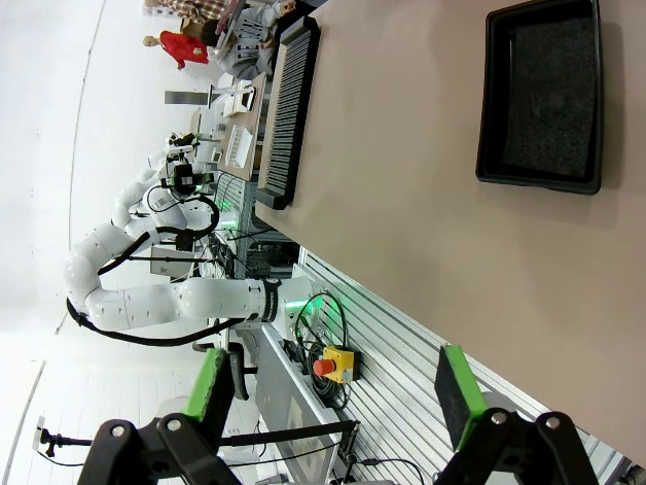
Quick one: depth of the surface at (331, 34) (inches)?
29.0
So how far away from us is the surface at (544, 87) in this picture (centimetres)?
28.7
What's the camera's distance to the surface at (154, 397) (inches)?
131.8
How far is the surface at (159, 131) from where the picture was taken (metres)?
4.515
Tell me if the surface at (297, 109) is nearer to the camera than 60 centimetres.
No.
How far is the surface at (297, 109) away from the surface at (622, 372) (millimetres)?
804
